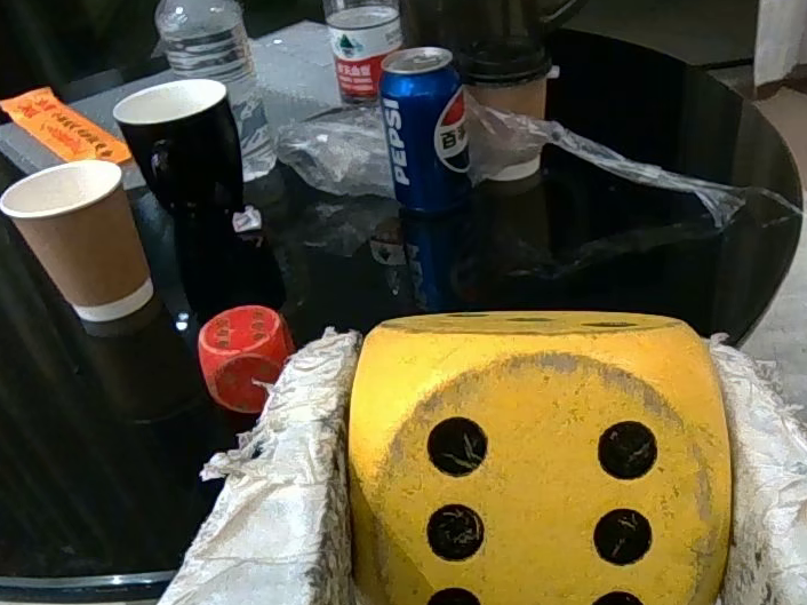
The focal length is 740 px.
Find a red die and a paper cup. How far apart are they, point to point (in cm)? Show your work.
Red die: at (245, 356), depth ≈ 42.6 cm
Paper cup: at (79, 241), depth ≈ 50.1 cm
Offset across the image ≈ 16.0 cm
Depth offset = 50.1 - 42.6 = 7.5 cm
Straight-line distance = √(offset across the image² + depth offset²) = √(16.0² + 7.5²) = 17.7 cm
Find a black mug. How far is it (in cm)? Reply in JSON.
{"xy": [182, 144], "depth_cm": 57.7}
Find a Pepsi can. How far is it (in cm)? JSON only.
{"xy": [426, 127], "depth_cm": 57.0}
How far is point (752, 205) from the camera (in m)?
0.584
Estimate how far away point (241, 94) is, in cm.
65.3
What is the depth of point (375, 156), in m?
0.639
